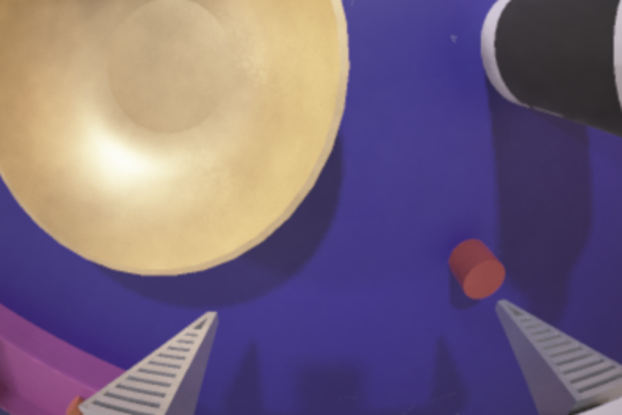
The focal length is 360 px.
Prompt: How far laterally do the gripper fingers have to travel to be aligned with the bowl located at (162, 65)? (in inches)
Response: 3.7 in to the left

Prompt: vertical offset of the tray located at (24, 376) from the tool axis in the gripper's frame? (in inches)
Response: 7.3 in down

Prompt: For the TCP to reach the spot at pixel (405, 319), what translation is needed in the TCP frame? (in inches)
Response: 1.5 in to the right; 2.8 in down; 3.1 in forward

